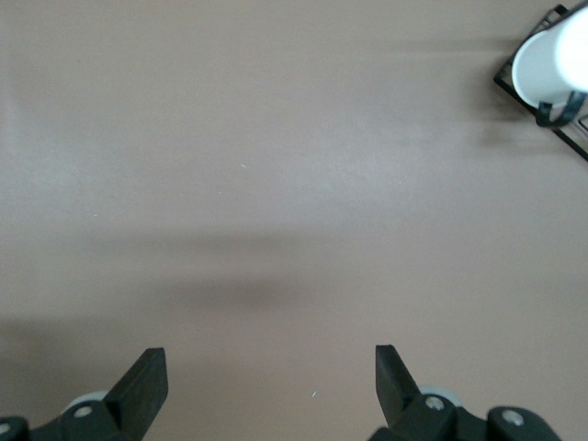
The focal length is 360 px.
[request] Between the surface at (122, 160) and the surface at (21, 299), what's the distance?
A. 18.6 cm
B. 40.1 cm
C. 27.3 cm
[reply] C
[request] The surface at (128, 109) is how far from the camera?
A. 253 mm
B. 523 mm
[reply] B
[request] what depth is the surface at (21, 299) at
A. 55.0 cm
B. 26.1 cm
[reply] A
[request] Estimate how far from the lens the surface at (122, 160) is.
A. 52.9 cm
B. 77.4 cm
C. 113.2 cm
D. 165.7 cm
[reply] A
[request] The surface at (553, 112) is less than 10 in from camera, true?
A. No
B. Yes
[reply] A
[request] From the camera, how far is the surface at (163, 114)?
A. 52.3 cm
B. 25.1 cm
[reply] A
